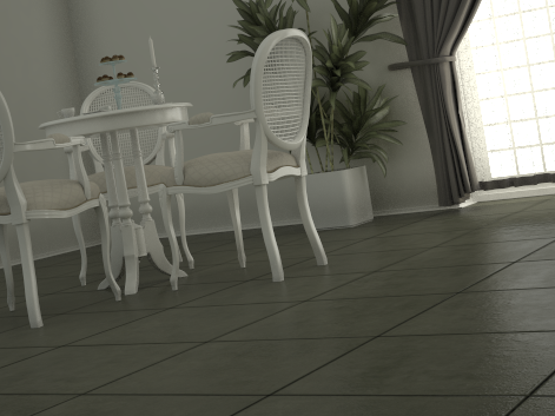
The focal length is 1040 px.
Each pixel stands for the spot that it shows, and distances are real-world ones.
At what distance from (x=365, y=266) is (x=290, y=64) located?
0.94m

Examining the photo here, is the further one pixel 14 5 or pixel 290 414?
pixel 14 5

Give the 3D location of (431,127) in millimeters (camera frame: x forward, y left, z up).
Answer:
(6504, -962, 502)

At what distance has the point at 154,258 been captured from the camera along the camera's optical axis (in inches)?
197

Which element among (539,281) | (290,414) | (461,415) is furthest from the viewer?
(539,281)

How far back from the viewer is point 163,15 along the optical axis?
25.1 ft

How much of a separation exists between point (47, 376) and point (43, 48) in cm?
519

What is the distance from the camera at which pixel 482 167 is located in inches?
254

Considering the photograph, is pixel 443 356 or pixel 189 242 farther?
pixel 189 242

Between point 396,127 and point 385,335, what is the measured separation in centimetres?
399

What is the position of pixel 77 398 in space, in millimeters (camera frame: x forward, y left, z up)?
(2724, 519, -491)

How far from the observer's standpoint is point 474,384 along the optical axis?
2288 mm

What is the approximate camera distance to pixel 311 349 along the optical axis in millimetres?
2916

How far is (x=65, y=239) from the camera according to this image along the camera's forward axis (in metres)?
7.89

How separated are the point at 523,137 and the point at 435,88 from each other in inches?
23.7

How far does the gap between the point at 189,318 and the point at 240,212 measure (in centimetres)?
377

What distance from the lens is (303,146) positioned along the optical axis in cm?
472

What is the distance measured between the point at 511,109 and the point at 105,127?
2.83 m

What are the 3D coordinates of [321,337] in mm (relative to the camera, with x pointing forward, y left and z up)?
(3065, -125, -373)

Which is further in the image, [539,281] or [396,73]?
[396,73]

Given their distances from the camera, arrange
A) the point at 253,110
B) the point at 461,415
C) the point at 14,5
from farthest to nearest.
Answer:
the point at 14,5
the point at 253,110
the point at 461,415

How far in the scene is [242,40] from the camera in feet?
21.5

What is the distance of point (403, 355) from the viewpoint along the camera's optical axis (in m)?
2.68
